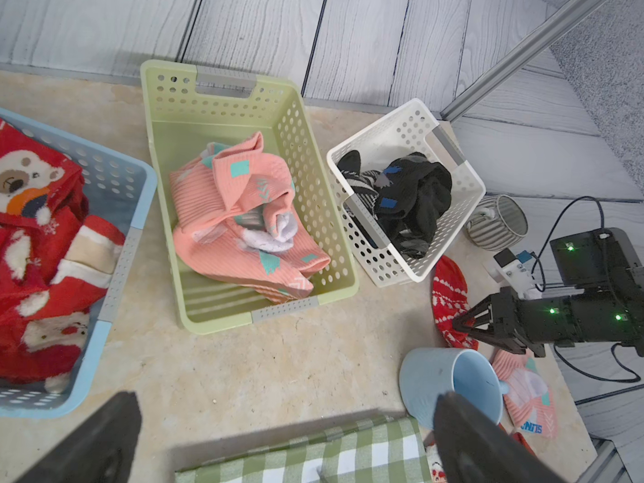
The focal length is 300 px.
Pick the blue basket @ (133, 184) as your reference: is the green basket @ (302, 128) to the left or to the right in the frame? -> Right.
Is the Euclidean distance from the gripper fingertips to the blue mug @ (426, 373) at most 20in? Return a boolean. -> True
